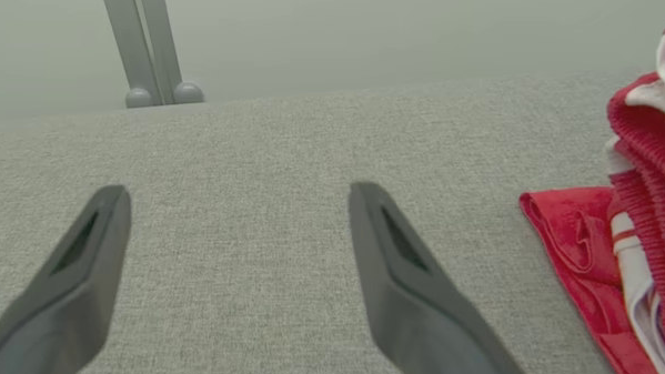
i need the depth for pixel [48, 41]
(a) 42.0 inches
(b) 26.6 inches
b
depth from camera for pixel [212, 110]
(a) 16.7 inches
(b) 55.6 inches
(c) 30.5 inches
a
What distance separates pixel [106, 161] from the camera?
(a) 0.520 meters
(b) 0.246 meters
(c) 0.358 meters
c
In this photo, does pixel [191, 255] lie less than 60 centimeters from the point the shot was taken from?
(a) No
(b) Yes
b
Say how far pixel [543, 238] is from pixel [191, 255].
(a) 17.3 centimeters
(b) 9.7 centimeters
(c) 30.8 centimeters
a
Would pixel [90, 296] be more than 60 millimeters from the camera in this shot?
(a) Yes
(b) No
a
